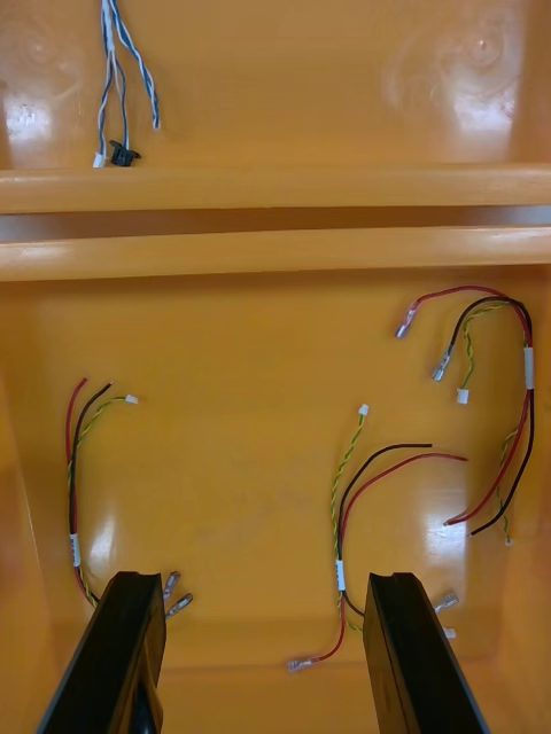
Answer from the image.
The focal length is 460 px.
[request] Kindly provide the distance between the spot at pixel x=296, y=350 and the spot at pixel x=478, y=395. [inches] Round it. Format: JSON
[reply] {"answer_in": 4}
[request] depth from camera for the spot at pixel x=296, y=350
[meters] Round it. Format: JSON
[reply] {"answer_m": 0.25}
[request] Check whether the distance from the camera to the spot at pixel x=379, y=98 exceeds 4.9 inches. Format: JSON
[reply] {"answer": true}
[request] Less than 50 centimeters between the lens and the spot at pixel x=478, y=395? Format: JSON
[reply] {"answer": true}
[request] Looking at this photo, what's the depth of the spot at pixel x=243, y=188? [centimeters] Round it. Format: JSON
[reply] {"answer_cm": 17}
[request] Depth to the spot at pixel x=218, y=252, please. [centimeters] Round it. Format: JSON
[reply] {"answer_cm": 17}
